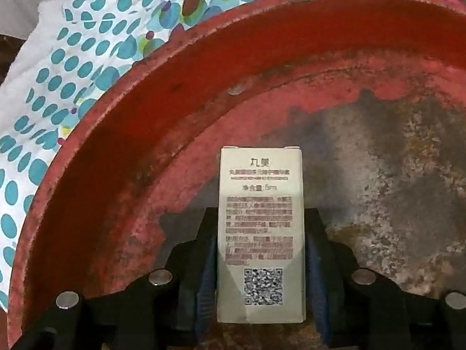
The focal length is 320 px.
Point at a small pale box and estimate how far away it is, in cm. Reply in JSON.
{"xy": [262, 235], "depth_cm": 10.0}
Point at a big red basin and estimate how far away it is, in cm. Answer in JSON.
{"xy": [366, 5], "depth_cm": 13.5}
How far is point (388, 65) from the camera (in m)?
0.158
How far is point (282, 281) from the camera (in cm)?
9.4
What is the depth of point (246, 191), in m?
0.105
